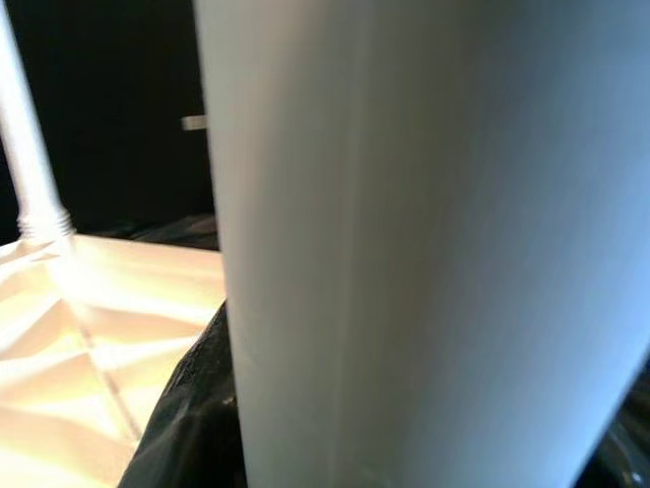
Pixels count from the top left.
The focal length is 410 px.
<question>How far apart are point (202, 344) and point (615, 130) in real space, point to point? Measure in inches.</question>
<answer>2.6 in</answer>
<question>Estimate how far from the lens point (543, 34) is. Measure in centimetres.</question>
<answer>4.1 cm</answer>
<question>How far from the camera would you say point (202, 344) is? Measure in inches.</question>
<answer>2.8 in</answer>
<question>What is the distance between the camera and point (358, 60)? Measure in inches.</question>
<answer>1.8 in</answer>
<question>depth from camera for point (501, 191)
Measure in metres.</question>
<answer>0.046 m</answer>
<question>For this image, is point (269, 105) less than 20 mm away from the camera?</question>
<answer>no</answer>
